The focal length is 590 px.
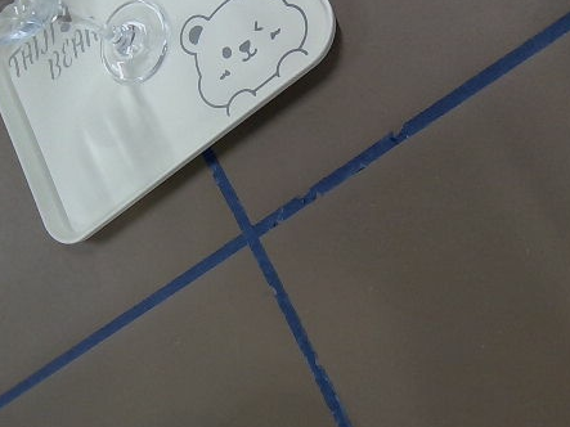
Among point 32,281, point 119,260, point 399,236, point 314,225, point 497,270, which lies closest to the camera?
point 497,270

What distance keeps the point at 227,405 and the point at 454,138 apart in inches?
9.98

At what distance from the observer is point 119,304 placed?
497mm

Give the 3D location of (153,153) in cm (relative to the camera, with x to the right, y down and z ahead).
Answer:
(-10.6, -4.9, 48.3)

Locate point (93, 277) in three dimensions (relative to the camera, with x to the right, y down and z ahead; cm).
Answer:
(-16.2, 5.4, 51.0)

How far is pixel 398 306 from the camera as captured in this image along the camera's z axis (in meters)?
0.39

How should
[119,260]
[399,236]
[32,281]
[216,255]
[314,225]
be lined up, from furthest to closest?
[32,281]
[119,260]
[216,255]
[314,225]
[399,236]

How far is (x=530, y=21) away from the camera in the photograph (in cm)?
35.8

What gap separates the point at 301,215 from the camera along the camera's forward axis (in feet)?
1.39

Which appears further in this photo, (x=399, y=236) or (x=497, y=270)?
(x=399, y=236)

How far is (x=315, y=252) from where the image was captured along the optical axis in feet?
1.38

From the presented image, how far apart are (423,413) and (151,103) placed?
312mm

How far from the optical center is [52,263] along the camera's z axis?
53.3cm

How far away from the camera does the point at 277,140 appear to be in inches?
17.12

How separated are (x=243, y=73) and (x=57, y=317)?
270 mm

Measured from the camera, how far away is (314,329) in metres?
0.42

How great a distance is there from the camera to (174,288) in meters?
0.47

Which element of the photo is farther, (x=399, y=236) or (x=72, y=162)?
(x=72, y=162)

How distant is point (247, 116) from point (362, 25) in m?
0.10

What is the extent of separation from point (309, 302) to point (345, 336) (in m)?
0.03

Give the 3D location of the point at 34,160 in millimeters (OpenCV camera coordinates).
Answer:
(-226, -48, 540)

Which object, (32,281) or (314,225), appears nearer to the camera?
(314,225)

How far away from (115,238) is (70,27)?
19.6 cm
